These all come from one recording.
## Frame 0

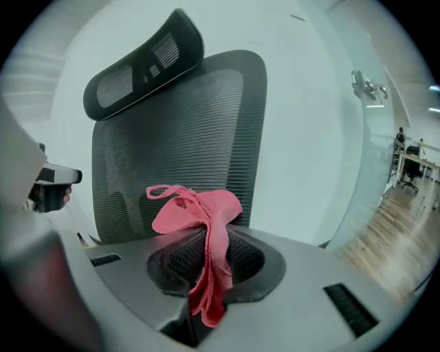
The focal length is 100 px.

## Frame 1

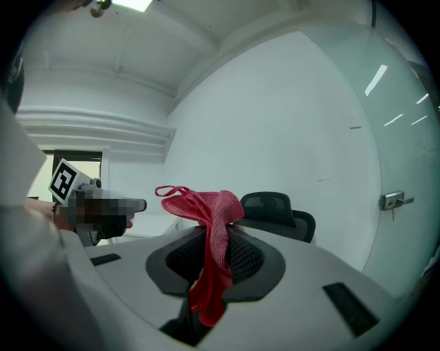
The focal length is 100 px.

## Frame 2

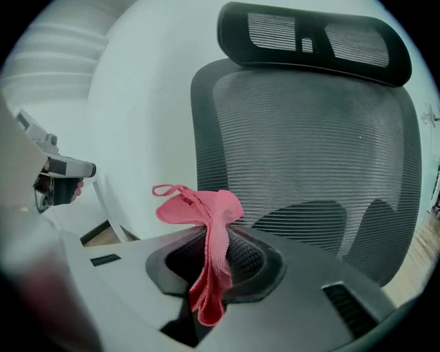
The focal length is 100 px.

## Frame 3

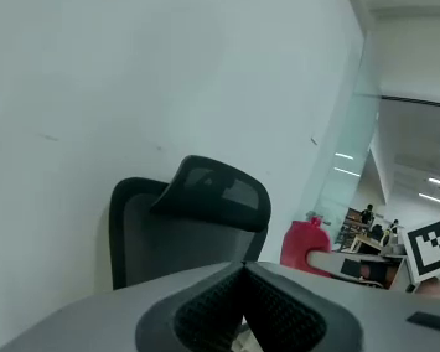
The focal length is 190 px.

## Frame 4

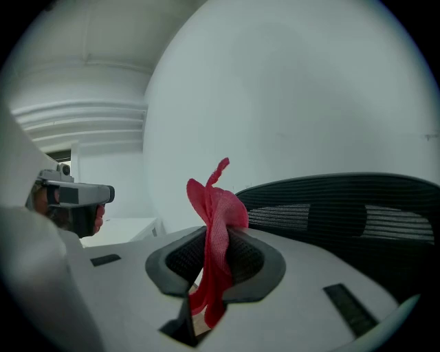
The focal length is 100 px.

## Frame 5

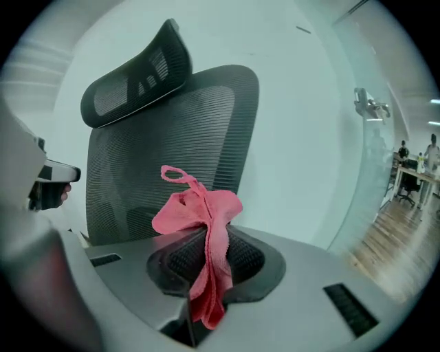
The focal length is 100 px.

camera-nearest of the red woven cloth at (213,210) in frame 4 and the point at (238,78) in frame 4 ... the red woven cloth at (213,210) in frame 4
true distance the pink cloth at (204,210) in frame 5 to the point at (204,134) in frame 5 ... 10.2cm
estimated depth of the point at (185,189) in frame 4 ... 49.7cm
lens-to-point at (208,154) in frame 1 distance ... 104.6cm
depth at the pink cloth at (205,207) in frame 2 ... 9.9cm
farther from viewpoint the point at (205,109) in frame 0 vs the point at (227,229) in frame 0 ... the point at (205,109) in frame 0
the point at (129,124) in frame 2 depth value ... 33.9cm
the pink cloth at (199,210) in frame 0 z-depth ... 10.3cm
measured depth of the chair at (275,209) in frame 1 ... 49.8cm
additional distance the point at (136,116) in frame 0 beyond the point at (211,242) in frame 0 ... 8.5cm
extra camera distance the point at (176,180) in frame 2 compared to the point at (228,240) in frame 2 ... 22.5cm
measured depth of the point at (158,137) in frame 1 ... 161.0cm
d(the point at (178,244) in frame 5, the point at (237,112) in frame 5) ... 15.9cm
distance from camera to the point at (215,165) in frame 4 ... 33.6cm
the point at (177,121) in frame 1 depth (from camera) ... 152.2cm
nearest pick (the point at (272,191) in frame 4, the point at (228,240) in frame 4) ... the point at (228,240) in frame 4
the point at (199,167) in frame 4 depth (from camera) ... 39.8cm
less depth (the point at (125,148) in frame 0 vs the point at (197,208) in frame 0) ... the point at (197,208) in frame 0
